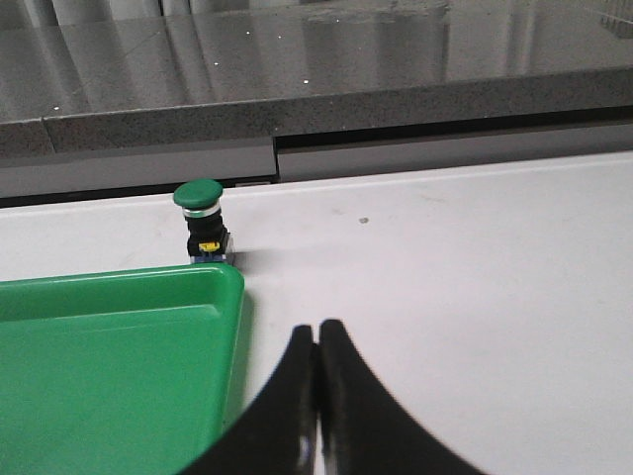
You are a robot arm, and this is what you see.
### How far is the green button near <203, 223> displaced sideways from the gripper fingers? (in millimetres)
91 mm to the left.

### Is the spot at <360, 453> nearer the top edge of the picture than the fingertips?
No.

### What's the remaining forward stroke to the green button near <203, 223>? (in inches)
About 10.1 in.

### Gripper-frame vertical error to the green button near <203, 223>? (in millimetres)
60 mm down.

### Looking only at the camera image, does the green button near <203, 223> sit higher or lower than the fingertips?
Higher.

